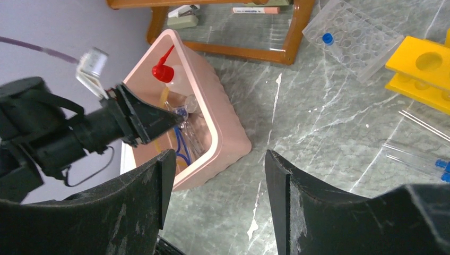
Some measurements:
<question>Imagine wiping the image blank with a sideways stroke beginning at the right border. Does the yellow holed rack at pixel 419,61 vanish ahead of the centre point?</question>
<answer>Yes</answer>
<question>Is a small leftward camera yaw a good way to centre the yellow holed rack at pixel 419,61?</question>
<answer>No</answer>
